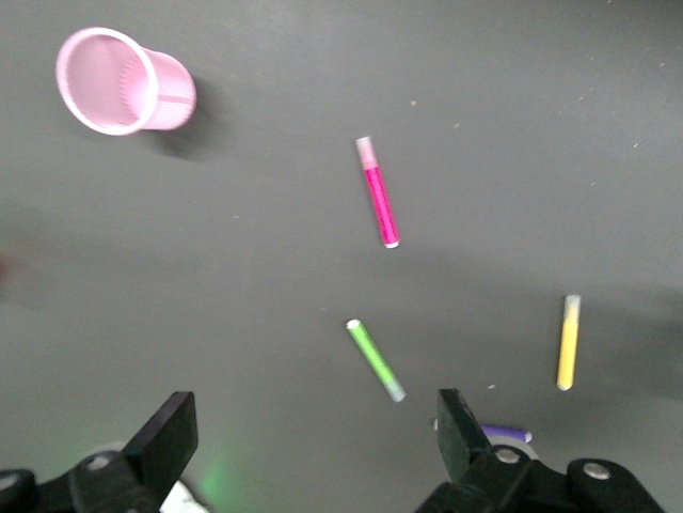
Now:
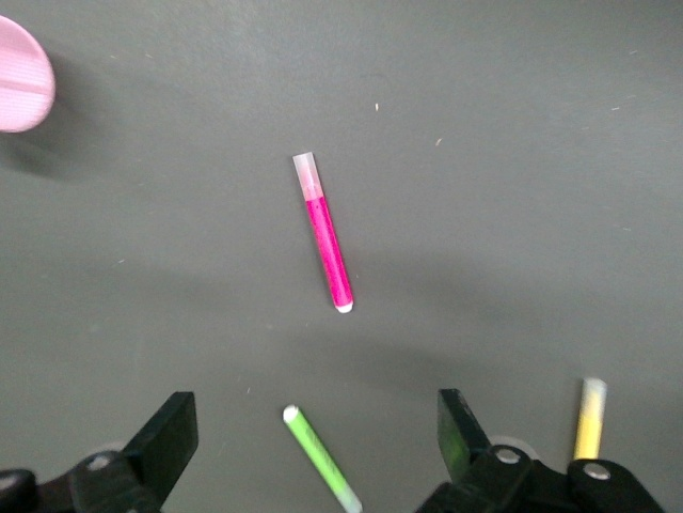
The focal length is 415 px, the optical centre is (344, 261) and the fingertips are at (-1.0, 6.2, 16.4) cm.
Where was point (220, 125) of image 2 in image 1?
[305, 119]
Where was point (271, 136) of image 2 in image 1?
[341, 126]
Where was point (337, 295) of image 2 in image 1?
[387, 235]
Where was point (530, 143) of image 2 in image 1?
[521, 124]
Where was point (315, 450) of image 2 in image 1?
[371, 351]
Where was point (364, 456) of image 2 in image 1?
[406, 355]
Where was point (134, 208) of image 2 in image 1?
[246, 179]
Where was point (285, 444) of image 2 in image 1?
[348, 347]
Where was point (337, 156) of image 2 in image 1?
[386, 138]
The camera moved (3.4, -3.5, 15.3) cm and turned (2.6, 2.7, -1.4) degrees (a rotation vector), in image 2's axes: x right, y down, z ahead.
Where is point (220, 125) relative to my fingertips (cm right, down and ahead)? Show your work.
In image 1: (305, 119)
Lens distortion: small
With the camera's turn undone = (305, 119) rotated by (-2.6, -2.7, 1.4) degrees = (289, 138)
Disparity in x = 289 - 220 = 69 px
Pixels from centre = 289 - 344 = -55 px
Depth = (focal length · move right - pixels from centre · move ahead) / disparity = (415 · 3.4 - (-55) · 15.3) / 69 = (1411 - (-841.5)) / 69 = 2252.5 / 69 = 32.6 cm
Right of the camera = (x - centre x) · depth / focal length = (220 - 344) · 32.6 / 415 = -9.7 cm
Down from the camera = (y - centre y) · depth / focal length = (125 - 261) · 32.6 / 415 = -10.7 cm
From the fingertips = (right, down, depth) - fingertips = (-9.7, -10.7, 32.6) - (-1.0, 6.2, 16.4) = (-8.7, -16.9, 16.2) cm
Would the fingertips close on that exact spot? no
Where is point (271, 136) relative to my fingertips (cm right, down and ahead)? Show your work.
In image 1: (341, 126)
Lens distortion: small
With the camera's turn undone = (341, 126) rotated by (-2.6, -2.7, 1.4) degrees = (325, 146)
Disparity in x = 325 - 271 = 54 px
Pixels from centre = 325 - 344 = -19 px
Depth = (focal length · move right - pixels from centre · move ahead) / disparity = (415 · 3.4 - (-19) · 15.3) / 54 = (1411 - (-290.7)) / 54 = 1701.7 / 54 = 31.5 cm
Right of the camera = (x - centre x) · depth / focal length = (271 - 344) · 31.5 / 415 = -5.5 cm
Down from the camera = (y - centre y) · depth / focal length = (136 - 261) · 31.5 / 415 = -9.5 cm
From the fingertips = (right, down, depth) - fingertips = (-5.5, -9.5, 31.5) - (-1.0, 6.2, 16.4) = (-4.5, -15.7, 15.1) cm
Would the fingertips close on that exact spot? no
